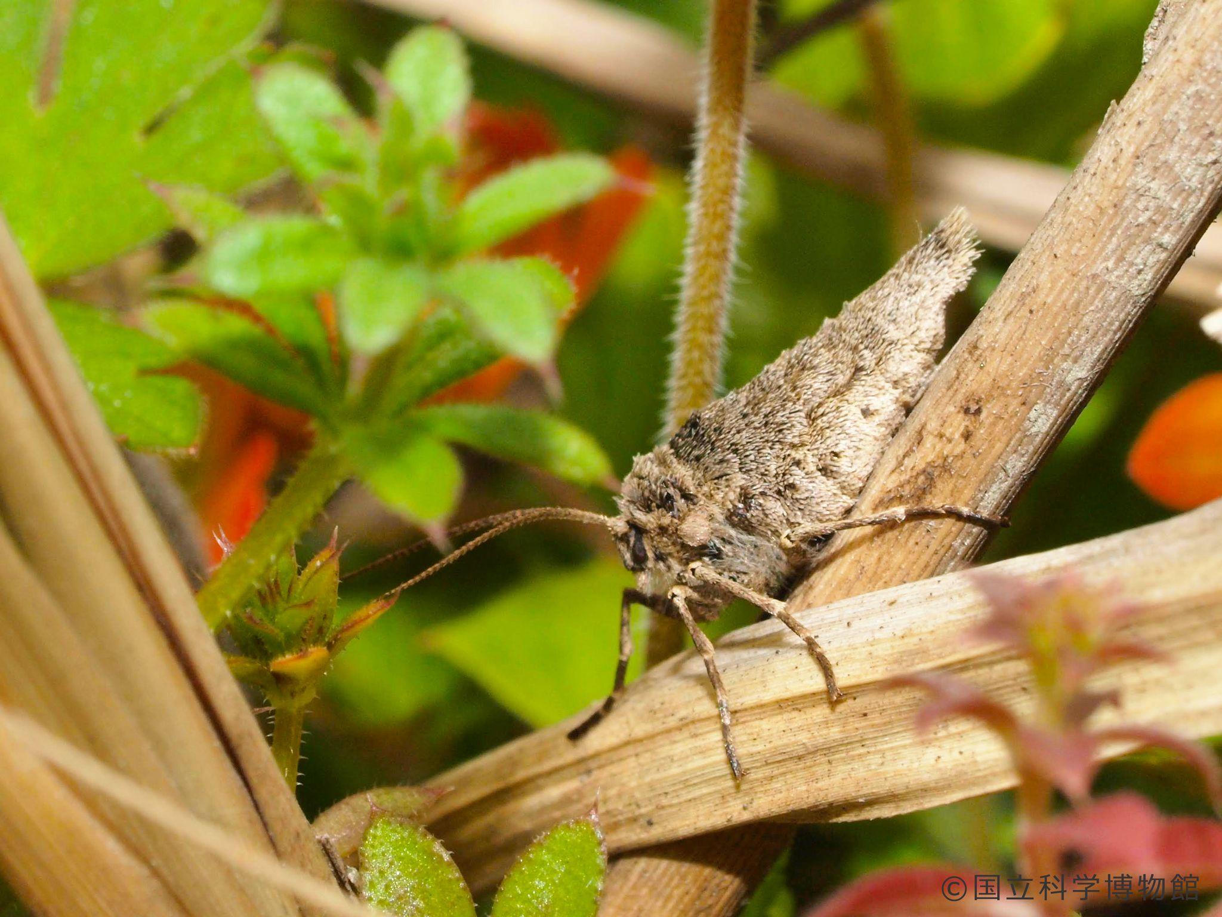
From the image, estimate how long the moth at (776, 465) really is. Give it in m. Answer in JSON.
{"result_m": 0.024}

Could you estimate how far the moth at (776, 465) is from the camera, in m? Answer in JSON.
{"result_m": 0.064}

